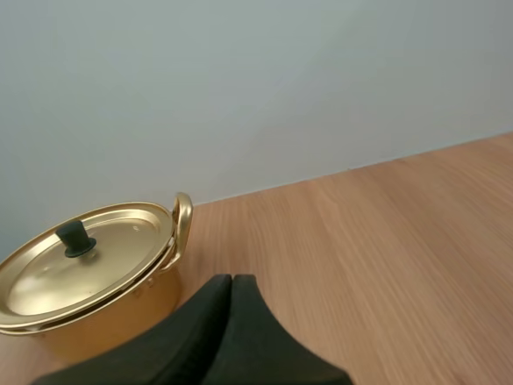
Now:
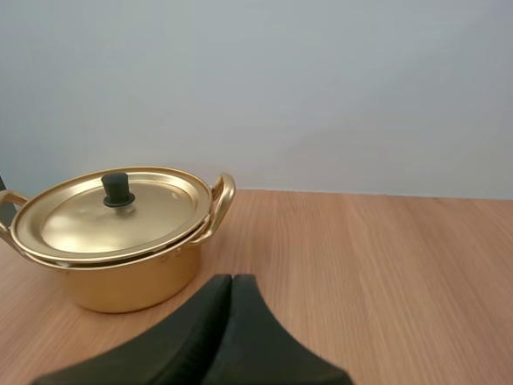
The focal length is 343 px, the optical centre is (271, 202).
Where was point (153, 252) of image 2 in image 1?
[122, 290]
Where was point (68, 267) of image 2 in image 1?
[39, 329]
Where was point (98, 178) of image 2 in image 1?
[55, 233]
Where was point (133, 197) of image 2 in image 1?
[94, 241]
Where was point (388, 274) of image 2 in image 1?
[365, 246]
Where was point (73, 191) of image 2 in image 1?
[33, 253]
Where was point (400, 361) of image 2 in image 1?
[391, 328]
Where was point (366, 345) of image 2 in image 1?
[356, 322]
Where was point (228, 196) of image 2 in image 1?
[186, 214]
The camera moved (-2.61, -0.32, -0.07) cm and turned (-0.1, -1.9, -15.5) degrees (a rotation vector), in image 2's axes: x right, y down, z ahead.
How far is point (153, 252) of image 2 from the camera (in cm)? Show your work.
Match in image 1: (122, 290)
Lens distortion: small
Corrected for the turn = (122, 290) rotated by (0.1, 1.9, 15.5) degrees = (118, 247)
Shift in x = 118 − 153 = -35 px
Pixels from centre = 118 − 271 = -153 px
Depth = (focal length × move right − pixels from centre × move ahead) / shift = (343 × (-2.61) − (-153) × (-0.07)) / (-35) = (-895.23 − 10.71) / (-35) = -905.94 / (-35) = 25.9 cm
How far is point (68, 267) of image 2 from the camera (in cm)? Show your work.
Match in image 1: (39, 329)
Lens distortion: small
Corrected for the turn = (39, 329) rotated by (0.1, 1.9, 15.5) degrees = (31, 262)
Shift in x = 31 − 68 = -37 px
Pixels from centre = 31 − 271 = -240 px
Depth = (focal length × move right − pixels from centre × move ahead) / shift = (343 × (-2.61) − (-240) × (-0.07)) / (-37) = (-895.23 − 16.8) / (-37) = -912.03 / (-37) = 24.6 cm
